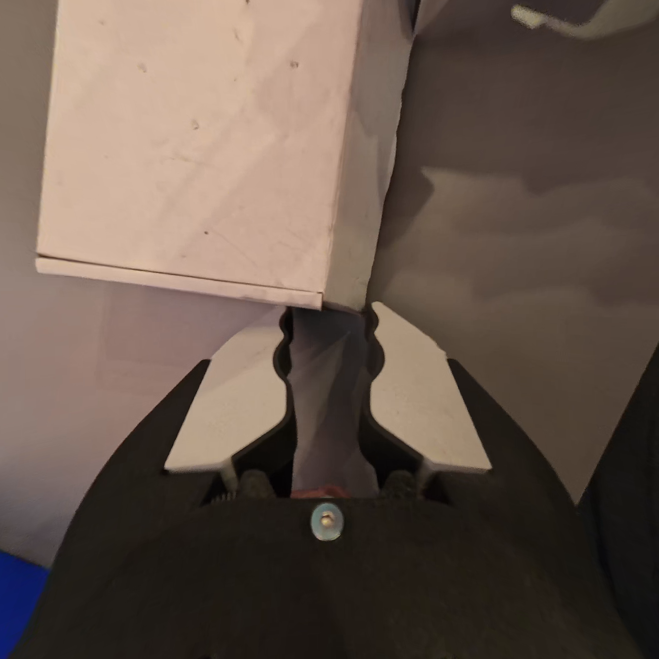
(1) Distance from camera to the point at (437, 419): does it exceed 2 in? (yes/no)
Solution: yes
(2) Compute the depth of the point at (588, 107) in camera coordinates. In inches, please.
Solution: I'd say 5.4 in.
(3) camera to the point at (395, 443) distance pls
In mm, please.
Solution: The depth is 66 mm.
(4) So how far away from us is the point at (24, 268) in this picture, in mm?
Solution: The depth is 157 mm.
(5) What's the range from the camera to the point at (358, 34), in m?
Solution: 0.085 m from the camera.
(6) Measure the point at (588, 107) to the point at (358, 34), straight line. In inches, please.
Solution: 5.2 in
